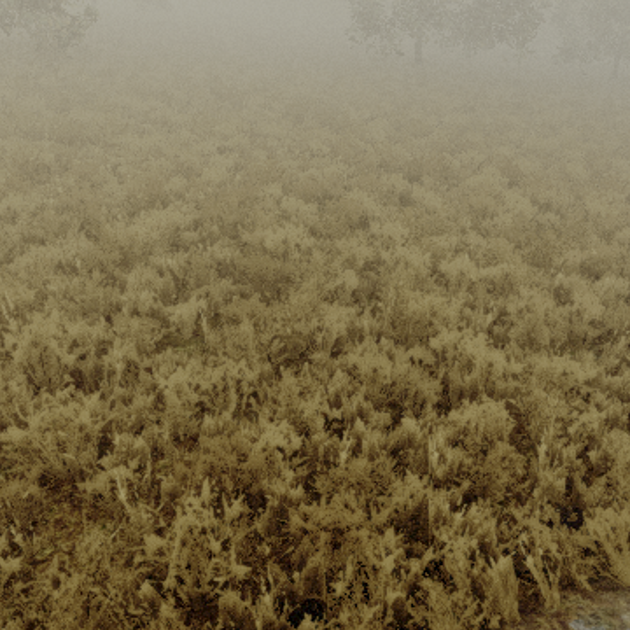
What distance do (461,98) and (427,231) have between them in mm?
15811

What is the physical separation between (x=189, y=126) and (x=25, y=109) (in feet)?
11.0

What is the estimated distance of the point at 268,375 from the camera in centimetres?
545

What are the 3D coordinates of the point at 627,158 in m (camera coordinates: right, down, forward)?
(9.07, -4.54, 15.00)

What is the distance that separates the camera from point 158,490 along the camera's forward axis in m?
4.41

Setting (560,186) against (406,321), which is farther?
(560,186)

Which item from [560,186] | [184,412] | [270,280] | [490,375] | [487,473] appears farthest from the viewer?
[560,186]

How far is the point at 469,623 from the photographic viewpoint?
10.8 feet

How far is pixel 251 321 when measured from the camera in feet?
17.7

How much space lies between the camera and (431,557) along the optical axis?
3572 mm

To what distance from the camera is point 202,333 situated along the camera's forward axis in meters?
6.33

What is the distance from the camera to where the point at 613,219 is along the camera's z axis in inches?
349

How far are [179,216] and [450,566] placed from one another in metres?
6.19

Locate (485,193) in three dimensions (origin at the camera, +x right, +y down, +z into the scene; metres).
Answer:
(3.15, -2.23, 9.83)

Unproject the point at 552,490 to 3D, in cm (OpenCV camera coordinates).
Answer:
(188, 138, 428)

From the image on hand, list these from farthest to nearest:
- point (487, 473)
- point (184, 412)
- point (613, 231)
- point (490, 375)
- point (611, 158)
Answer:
1. point (611, 158)
2. point (613, 231)
3. point (490, 375)
4. point (184, 412)
5. point (487, 473)

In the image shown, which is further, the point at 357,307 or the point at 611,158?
the point at 611,158

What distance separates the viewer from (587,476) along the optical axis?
14.8 ft

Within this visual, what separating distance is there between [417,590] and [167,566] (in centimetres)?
157

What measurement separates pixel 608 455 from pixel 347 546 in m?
2.48

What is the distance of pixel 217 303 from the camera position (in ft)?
21.8

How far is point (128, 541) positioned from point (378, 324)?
10.2 feet

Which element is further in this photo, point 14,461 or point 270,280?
point 270,280
